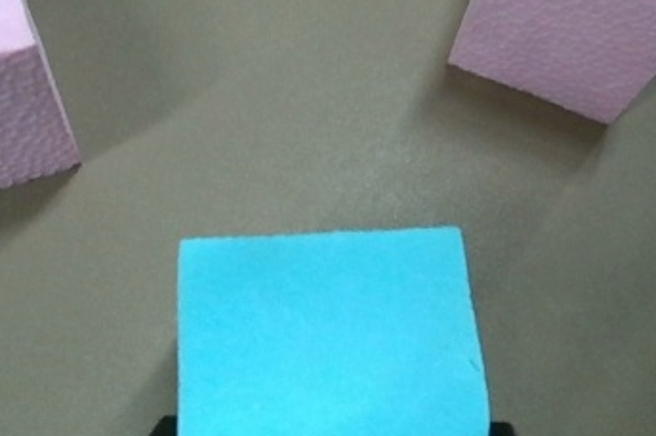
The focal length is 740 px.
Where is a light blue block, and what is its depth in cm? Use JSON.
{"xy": [334, 408], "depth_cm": 13.8}
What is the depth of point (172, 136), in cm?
21.9
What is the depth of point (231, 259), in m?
0.147
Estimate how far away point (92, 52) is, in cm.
22.5
